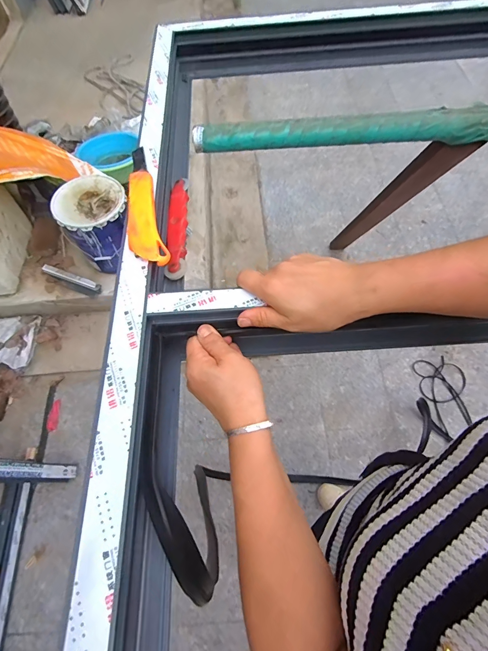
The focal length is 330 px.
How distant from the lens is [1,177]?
1297 millimetres

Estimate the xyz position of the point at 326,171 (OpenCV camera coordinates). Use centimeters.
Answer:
(52.5, -97.2, 211.5)

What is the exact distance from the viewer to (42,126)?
81.99 inches

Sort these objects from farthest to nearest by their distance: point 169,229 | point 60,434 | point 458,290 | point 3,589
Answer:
point 60,434 > point 3,589 > point 169,229 > point 458,290

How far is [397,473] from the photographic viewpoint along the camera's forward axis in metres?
0.44

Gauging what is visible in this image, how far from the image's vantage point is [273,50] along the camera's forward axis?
695 millimetres

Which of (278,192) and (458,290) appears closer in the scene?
(458,290)

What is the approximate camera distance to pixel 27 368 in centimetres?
149.9

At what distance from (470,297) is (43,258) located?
1788 mm

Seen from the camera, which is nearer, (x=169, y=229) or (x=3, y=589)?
(x=169, y=229)

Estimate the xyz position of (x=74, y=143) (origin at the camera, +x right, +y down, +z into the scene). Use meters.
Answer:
(-1.010, -1.084, 2.000)

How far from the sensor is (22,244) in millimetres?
1619

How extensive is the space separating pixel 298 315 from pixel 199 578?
271 mm

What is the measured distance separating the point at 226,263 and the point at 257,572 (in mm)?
1567

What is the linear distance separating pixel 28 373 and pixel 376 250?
1780 millimetres

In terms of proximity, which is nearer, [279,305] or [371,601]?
[371,601]

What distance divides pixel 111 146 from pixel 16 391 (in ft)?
4.65

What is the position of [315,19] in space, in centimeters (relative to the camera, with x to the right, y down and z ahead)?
(13.4, -57.9, 63.3)

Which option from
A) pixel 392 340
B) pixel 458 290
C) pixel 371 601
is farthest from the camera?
pixel 392 340

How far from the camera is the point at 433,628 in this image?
0.593 ft

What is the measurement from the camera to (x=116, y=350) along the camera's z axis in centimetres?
33.4

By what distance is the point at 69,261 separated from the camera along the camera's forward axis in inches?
63.95

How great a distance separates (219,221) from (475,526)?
6.195 feet
